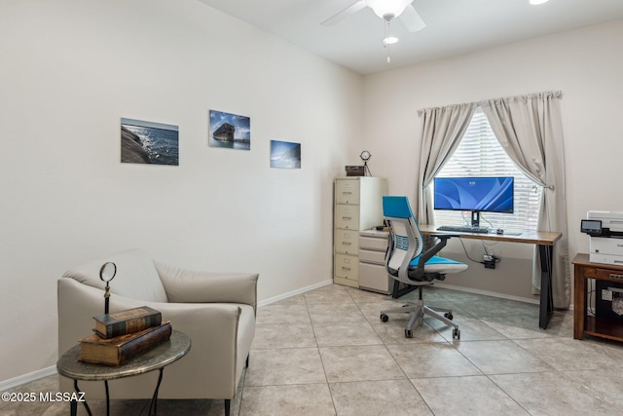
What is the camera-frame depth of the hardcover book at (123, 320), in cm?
139.0
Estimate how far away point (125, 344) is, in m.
1.294
